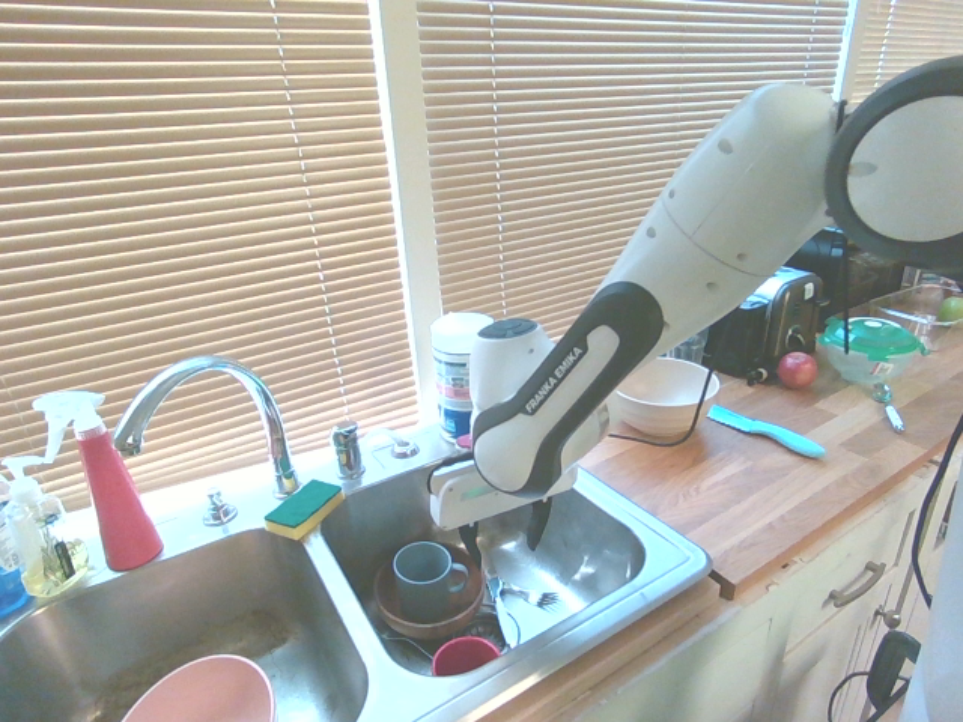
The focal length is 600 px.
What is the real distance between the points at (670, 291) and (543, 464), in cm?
19.6
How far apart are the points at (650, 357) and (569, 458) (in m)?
0.14
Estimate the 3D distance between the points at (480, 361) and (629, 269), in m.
0.23
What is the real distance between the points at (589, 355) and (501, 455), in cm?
13.9
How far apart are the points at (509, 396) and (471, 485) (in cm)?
13.9
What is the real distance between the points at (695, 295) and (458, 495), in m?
0.40
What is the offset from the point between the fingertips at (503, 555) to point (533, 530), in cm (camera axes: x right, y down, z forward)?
4.1, -4.1, -1.6
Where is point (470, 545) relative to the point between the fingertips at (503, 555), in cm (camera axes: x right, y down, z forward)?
-4.6, -3.1, -5.1
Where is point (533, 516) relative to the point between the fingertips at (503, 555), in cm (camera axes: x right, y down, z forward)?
4.0, -6.3, -2.7
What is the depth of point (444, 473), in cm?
73.3
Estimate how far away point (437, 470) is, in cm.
72.7
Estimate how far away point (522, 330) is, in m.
0.69
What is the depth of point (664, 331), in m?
0.48
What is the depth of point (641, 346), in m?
0.48
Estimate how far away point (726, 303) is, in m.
0.48
